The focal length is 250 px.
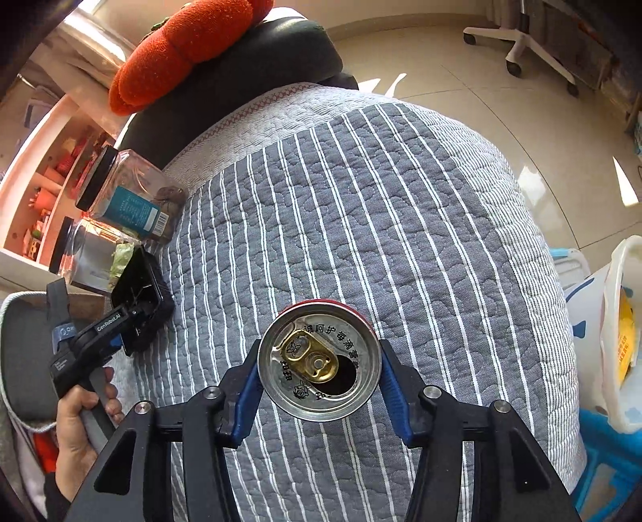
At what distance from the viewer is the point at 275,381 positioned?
9.2cm

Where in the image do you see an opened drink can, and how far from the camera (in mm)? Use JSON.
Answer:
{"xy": [319, 363], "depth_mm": 94}

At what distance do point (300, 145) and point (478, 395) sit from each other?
30.5cm

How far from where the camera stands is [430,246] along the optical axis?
7.39 inches

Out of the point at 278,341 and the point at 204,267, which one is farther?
the point at 204,267

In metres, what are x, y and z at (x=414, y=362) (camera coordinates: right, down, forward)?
(0.070, 0.061, 0.173)

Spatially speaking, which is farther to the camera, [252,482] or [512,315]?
[252,482]

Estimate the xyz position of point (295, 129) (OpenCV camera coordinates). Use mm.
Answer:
(-34, -194, 269)

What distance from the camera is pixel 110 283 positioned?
30.4cm

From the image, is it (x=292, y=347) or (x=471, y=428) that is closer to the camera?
(x=471, y=428)

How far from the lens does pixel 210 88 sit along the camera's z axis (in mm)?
285

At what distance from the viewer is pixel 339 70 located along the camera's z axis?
31.3 cm

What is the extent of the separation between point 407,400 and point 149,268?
0.335m

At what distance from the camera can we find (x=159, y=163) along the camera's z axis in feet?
1.260

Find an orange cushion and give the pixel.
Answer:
(188, 44)

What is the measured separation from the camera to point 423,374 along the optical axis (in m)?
0.169

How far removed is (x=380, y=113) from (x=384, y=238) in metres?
0.161

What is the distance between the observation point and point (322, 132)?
251 millimetres

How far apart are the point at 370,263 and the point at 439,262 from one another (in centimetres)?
5.8

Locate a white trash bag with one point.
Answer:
(617, 333)
